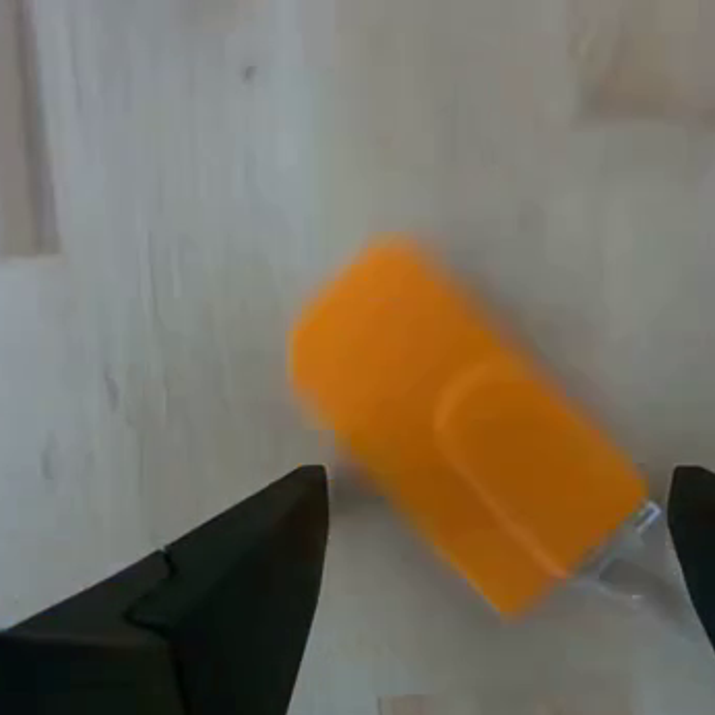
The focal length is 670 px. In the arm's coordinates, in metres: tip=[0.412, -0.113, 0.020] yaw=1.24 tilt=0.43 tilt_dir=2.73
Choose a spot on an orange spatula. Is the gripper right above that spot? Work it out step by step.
Orange spatula: pixel (513, 484)
Going straight down, the gripper lands at: (501, 494)
Gap right in the picture ≈ 0.002 m
Gap up in the picture ≈ 0.002 m
Picture right, in the arm's axes = (cos(yaw), sin(yaw)) = (cos(1.24), sin(1.24)) = (0.325, 0.946)
Picture up, in the arm's axes = (-sin(yaw), cos(yaw)) = (-0.946, 0.325)
Move = gap right × picture right + gap up × picture up = 0.002 × (0.325, 0.946) + 0.002 × (-0.946, 0.325) = (-0.001, 0.003) m
Goal = tip + move = (0.412, -0.113) + (-0.001, 0.003) = (0.411, -0.110) m
Distance to move = √((-0.001)² + 0.003²) = 0.003 m
Lined up (within 0.02 m)? 0.003 < 0.02, so yes
